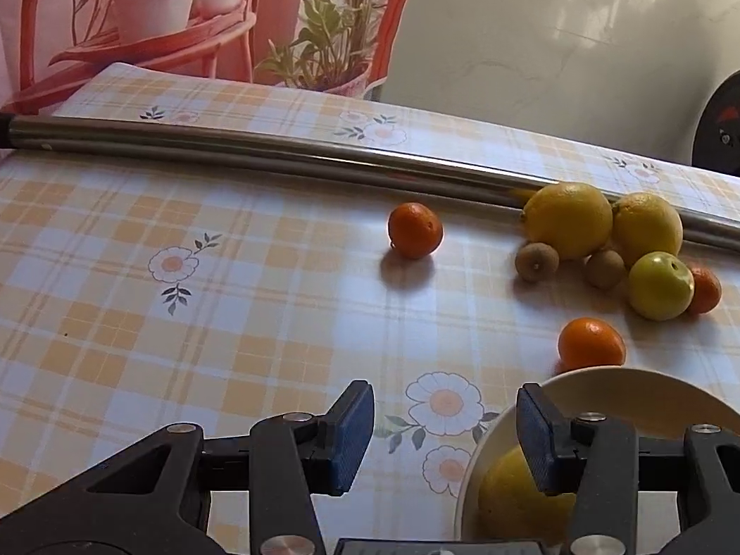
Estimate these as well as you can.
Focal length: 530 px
[INFO] grip width for the yellow fruit near (567, 217): 63 mm
[INFO] depth reading for the green apple near (661, 284): 323 mm
[INFO] camera-to-small brown fruit near (536, 261) distance: 334 mm
